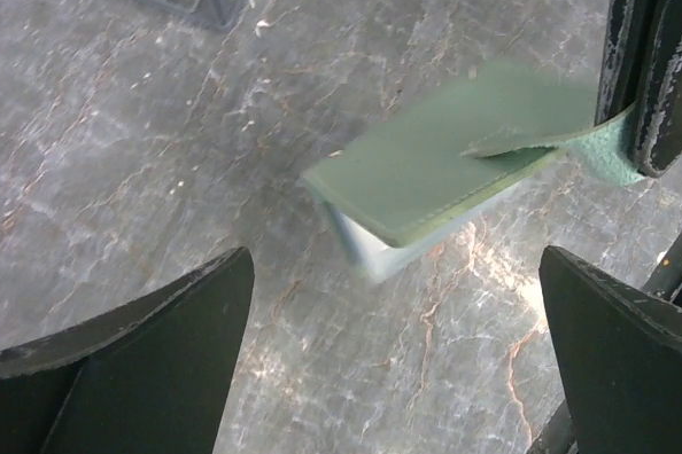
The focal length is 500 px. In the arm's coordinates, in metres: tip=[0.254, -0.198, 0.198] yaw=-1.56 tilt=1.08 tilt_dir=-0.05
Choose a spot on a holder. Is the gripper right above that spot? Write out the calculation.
Holder: pixel (425, 162)
Where the gripper would land: (396, 259)
Error right in the image: about 0.010 m
Error up in the image: about 0.032 m
Image right, in the arm's axes = (cos(yaw), sin(yaw)) = (cos(-1.56), sin(-1.56)) = (0.011, -1.000)
Image up, in the arm's axes = (-sin(yaw), cos(yaw)) = (1.000, 0.011)
Move = error right * image right + error up * image up = 0.010 * (0.011, -1.000) + 0.032 * (1.000, 0.011) = (0.032, -0.010) m
New position = tip + move = (0.254, -0.198) + (0.032, -0.010) = (0.286, -0.208) m
Distance to move = sqrt(0.032^2 + (-0.010)^2) = 0.034 m
Lined up (within 0.02 m)? 0.034 >= 0.02, so no
